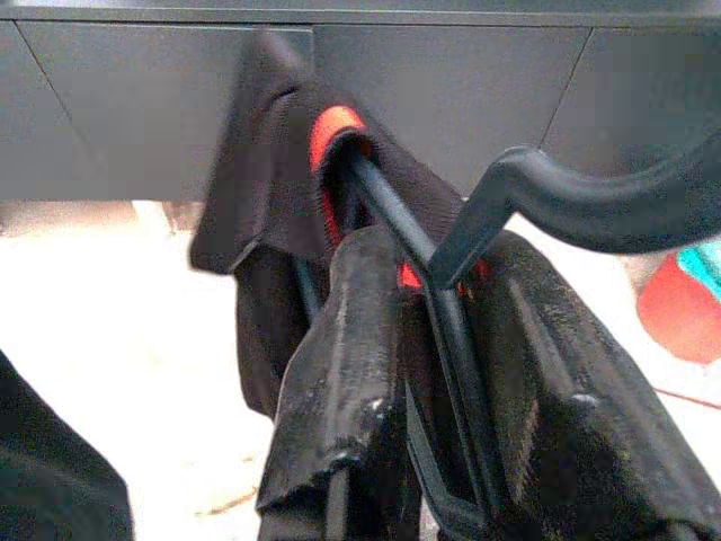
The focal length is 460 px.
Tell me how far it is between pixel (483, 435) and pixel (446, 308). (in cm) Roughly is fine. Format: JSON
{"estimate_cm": 2}
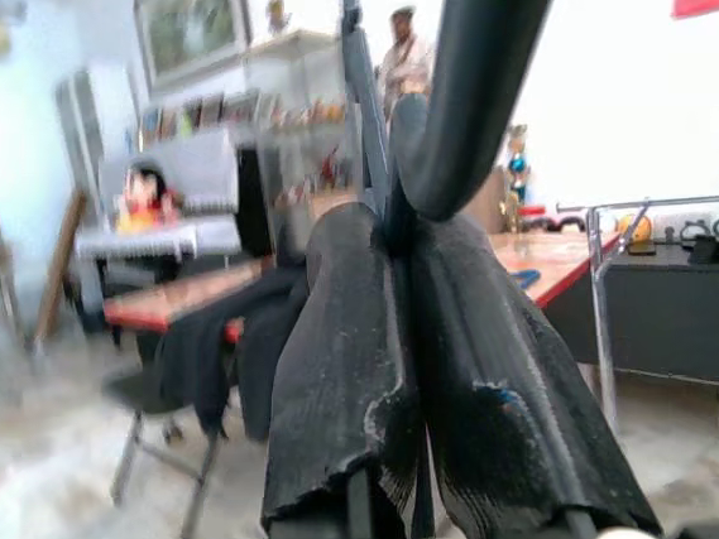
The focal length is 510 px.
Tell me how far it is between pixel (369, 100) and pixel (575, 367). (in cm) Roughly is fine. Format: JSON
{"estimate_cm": 7}
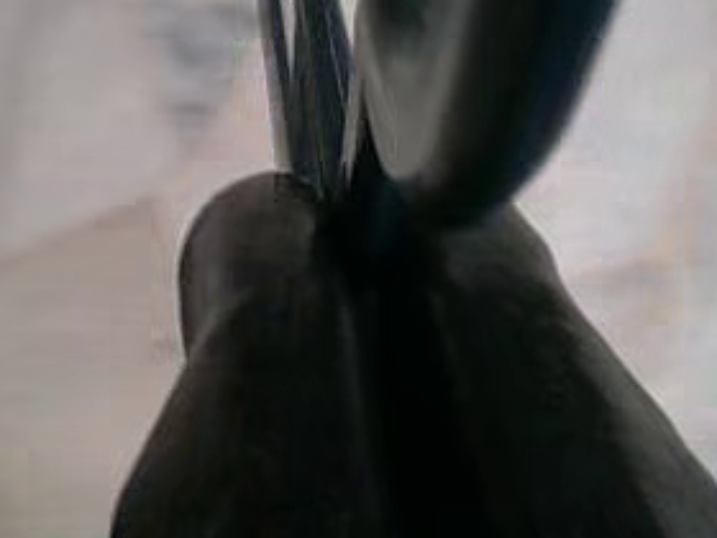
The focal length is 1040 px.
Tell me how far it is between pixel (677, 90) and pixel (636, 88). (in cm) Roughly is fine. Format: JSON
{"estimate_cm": 3}
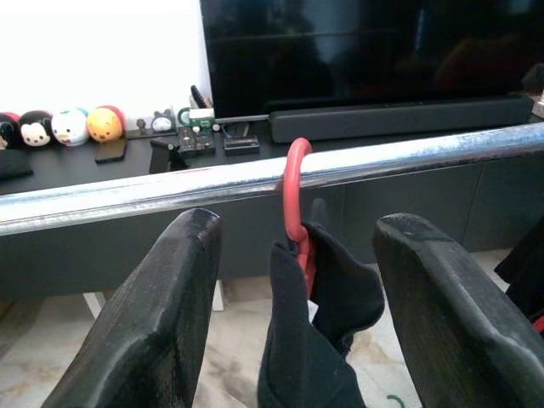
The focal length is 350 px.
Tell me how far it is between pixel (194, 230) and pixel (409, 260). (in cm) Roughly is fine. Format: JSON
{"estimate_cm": 5}
